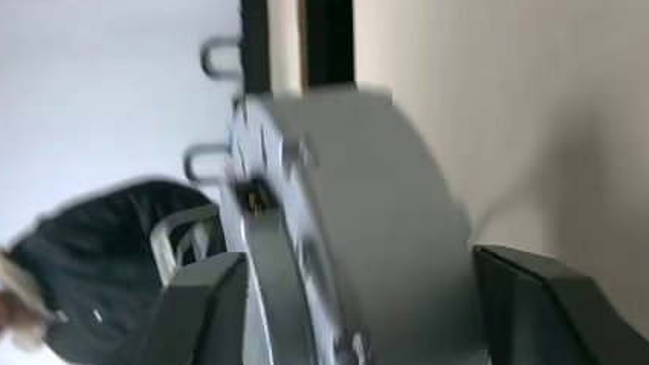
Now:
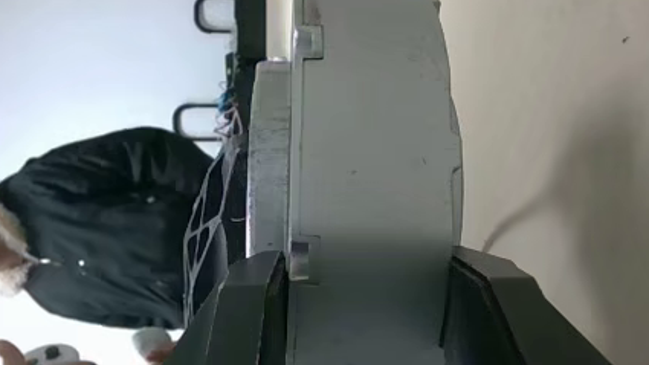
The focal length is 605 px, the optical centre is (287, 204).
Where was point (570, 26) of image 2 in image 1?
[521, 46]
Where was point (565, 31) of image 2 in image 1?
[518, 50]
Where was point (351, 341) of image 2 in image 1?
moved
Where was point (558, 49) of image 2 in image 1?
[513, 67]
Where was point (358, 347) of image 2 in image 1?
moved
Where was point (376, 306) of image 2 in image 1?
moved
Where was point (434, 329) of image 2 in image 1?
on the gripper
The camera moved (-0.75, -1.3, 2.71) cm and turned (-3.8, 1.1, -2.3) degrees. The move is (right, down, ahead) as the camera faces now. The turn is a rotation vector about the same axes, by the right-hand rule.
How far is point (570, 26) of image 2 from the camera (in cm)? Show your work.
In image 1: (521, 46)
Lens distortion: small
Without the rotation = (521, 46) rotated by (3.8, -1.1, 2.3) degrees = (519, 13)
Shift in x = 519 - 570 = -51 px
Pixels from centre = 519 - 287 = 232 px
Depth = (focal length × move right - pixels from centre × move ahead) / shift = (605 × (-0.75) - 232 × 2.71) / (-51) = (-453.75 - 628.72) / (-51) = -1082.47 / (-51) = 21.2 cm
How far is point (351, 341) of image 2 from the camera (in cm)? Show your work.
In image 1: it moved, so can't triangulate
Depth ≈ 9.8 cm
